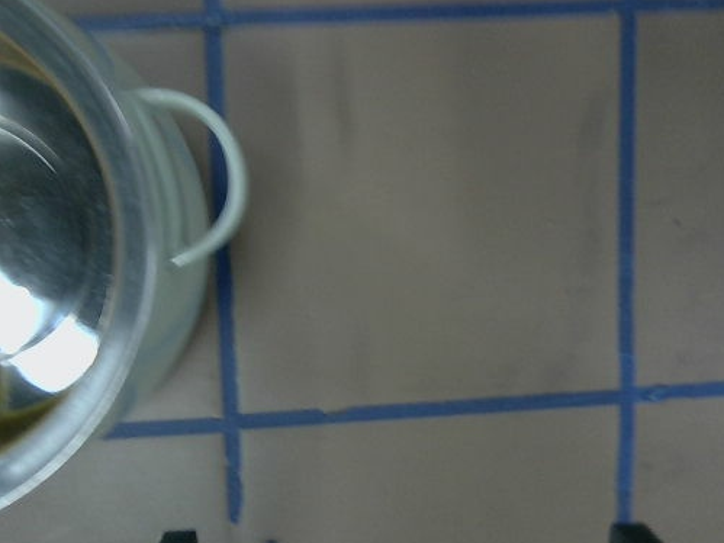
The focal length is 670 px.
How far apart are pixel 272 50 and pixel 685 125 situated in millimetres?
249

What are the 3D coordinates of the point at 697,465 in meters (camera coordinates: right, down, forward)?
(0.214, 0.124, 0.429)

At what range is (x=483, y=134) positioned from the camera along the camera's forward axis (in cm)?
40.2

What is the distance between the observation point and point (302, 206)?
396 mm

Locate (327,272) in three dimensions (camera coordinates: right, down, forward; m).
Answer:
(-0.021, 0.000, 0.400)

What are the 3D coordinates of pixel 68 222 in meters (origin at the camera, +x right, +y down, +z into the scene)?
(-0.154, -0.025, 0.351)

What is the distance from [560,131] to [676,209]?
8.7 cm

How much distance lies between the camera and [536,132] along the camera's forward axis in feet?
1.33

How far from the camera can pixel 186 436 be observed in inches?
15.73

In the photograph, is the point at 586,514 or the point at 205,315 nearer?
the point at 205,315

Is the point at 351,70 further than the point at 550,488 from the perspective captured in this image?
No

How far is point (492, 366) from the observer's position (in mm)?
413

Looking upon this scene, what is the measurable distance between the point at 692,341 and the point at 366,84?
0.838ft

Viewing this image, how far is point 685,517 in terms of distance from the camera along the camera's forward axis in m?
0.43

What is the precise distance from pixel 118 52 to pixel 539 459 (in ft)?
1.14

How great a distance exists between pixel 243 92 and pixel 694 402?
0.34 m

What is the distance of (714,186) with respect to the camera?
416 mm

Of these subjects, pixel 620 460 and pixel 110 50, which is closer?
pixel 110 50

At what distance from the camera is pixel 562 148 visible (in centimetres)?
40.6

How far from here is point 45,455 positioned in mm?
258

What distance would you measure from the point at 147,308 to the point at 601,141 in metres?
0.29
